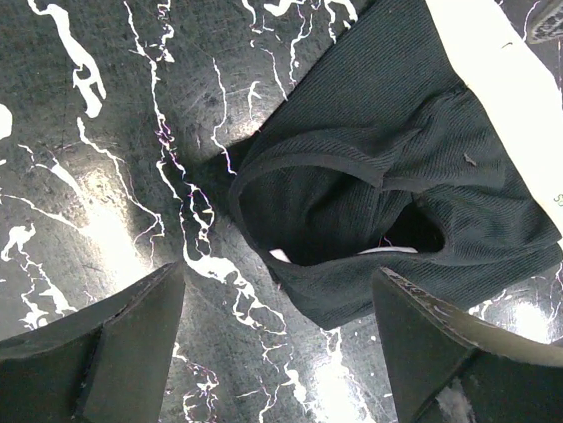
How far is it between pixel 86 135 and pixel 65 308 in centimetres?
9.6

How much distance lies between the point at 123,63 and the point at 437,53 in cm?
18.5

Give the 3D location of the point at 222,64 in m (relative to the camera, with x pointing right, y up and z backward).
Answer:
(-0.032, 0.079, -0.211)

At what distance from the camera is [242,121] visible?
220 millimetres

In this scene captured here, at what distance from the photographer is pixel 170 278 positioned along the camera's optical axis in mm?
127

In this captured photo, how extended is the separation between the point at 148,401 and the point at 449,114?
23.0 cm

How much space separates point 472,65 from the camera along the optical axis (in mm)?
249

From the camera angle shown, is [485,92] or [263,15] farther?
[485,92]

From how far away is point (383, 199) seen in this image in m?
0.239

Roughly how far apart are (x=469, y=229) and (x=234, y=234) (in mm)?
155

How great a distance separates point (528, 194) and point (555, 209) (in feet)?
0.086

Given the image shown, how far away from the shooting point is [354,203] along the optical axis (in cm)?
23.8

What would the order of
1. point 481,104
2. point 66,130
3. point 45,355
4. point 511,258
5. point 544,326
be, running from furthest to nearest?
point 544,326, point 511,258, point 481,104, point 66,130, point 45,355

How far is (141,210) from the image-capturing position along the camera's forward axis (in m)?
0.215

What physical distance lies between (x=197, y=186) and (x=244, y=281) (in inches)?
2.57

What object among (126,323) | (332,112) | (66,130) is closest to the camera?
(126,323)

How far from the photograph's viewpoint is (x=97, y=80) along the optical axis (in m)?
0.196

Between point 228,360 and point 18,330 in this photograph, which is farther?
point 228,360

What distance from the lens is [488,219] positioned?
10.19 inches

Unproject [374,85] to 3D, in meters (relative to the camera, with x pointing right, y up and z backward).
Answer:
(0.056, 0.076, -0.237)

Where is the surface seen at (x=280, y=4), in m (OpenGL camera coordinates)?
(-0.001, 0.112, -0.213)

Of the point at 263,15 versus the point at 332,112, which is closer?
the point at 263,15

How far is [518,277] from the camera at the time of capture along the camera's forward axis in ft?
0.943
